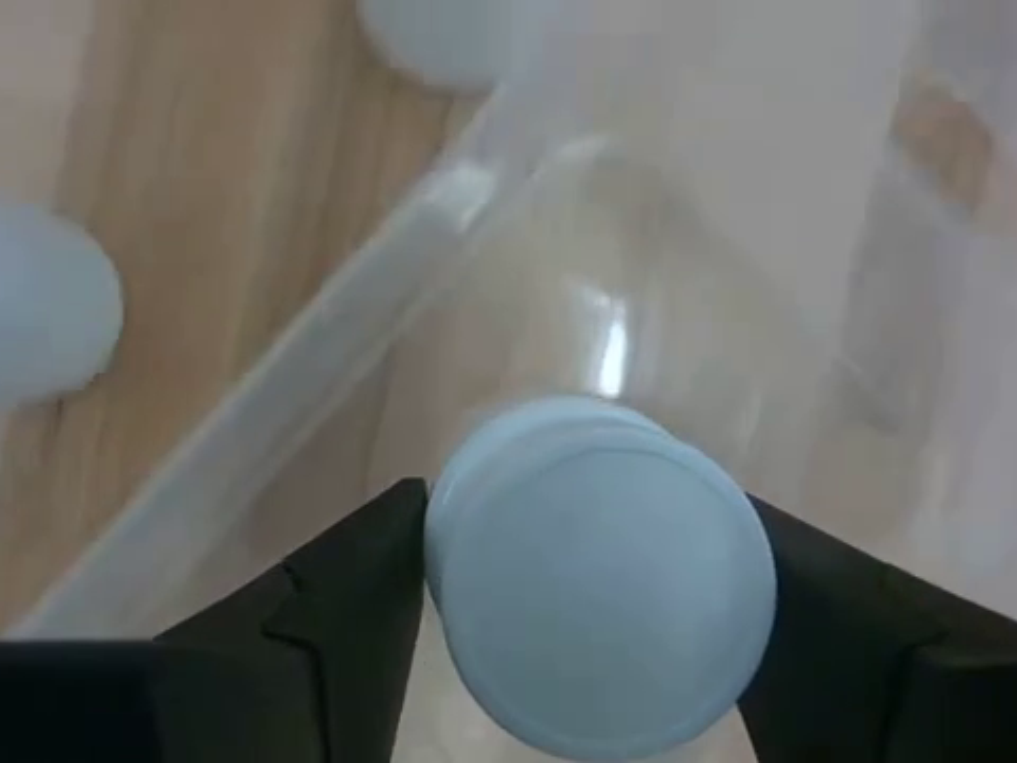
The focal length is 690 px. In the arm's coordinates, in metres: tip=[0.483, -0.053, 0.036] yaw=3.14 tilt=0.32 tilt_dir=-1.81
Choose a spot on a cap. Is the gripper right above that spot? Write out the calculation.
Cap: at (604, 556)
Going straight down, the gripper lands at: (561, 503)
Offset right in the picture ~ -0.002 m
Offset up in the picture ~ 0.003 m
Picture right, in the arm's axes = (cos(yaw), sin(yaw)) = (cos(3.14), sin(3.14)) = (-1.000, 0.002)
Picture up, in the arm's axes = (-sin(yaw), cos(yaw)) = (-0.002, -1.000)
Move = offset right * picture right + offset up * picture up = -0.002 * (-1.000, 0.002) + 0.003 * (-0.002, -1.000) = (0.002, -0.003) m
Target = tip + move = (0.483, -0.053) + (0.002, -0.003) = (0.485, -0.056) m
Length of the move = sqrt(0.002**2 + (-0.003)**2) = 0.004 m
Lined up (within 0.02 m)? 0.004 < 0.02, so yes
